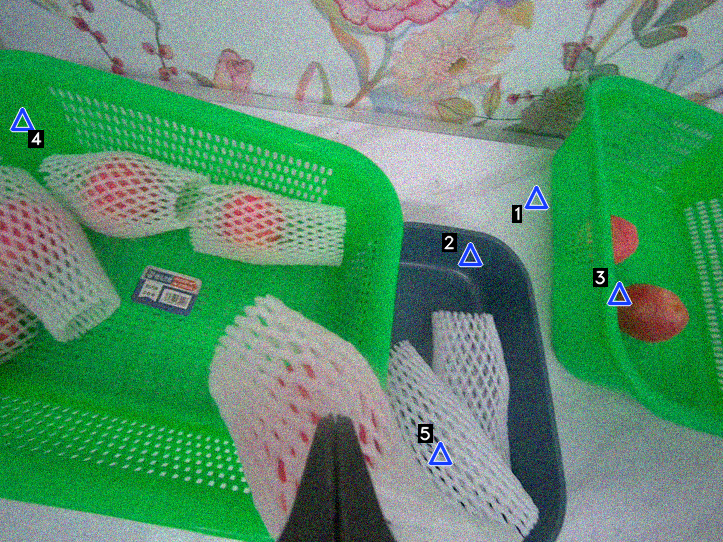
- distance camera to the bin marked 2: 324mm
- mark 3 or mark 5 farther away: Mark 3
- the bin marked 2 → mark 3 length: 197mm
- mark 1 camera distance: 429mm
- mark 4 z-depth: 228mm
